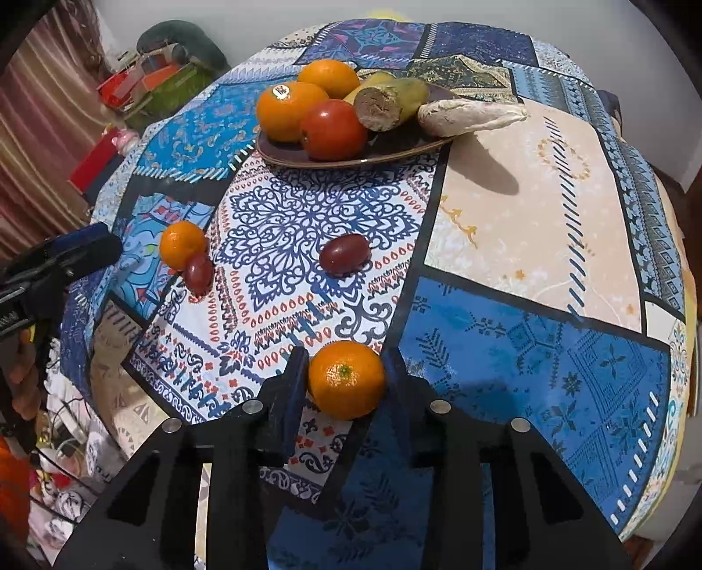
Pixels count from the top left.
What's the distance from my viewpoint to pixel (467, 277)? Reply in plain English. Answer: From the lens, pixel (467, 277) is about 135 millimeters away.
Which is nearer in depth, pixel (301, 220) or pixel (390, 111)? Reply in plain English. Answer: Of pixel (301, 220) and pixel (390, 111), the one in front from the camera's view is pixel (390, 111).
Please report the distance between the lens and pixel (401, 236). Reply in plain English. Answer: Judging by eye, pixel (401, 236) is 152 millimeters from the camera.
